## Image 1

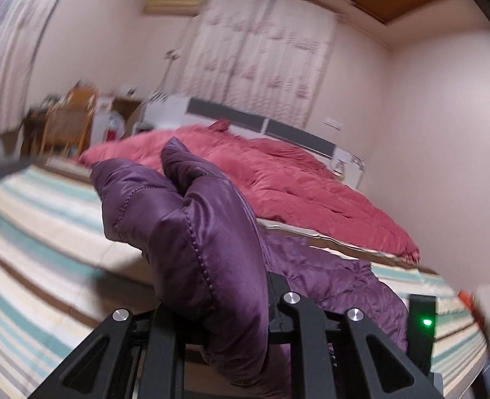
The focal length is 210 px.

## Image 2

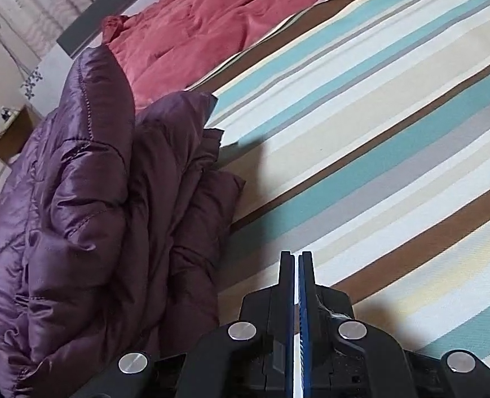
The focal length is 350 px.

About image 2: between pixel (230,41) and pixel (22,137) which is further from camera pixel (22,137)
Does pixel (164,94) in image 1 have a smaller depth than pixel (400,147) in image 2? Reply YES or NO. NO
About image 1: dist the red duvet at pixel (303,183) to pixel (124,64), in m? 2.67
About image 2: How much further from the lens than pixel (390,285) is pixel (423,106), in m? 0.05
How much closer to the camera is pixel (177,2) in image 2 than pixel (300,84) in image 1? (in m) 0.76
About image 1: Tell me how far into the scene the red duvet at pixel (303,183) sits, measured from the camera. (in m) 0.87
